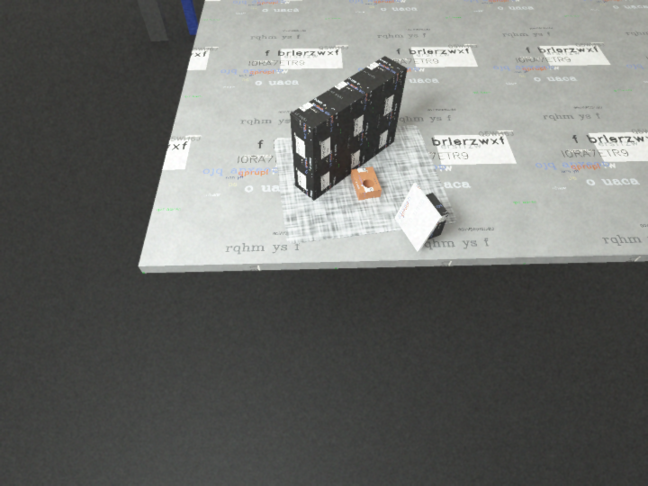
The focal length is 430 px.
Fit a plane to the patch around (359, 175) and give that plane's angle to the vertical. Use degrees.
89
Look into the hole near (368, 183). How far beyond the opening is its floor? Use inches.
0.8
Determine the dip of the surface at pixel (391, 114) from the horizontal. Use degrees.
90
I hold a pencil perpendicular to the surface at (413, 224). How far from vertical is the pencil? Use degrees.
74
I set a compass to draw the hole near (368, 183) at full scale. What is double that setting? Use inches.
0.9
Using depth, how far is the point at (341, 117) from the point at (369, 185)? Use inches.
7.0
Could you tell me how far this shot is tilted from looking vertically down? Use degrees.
35
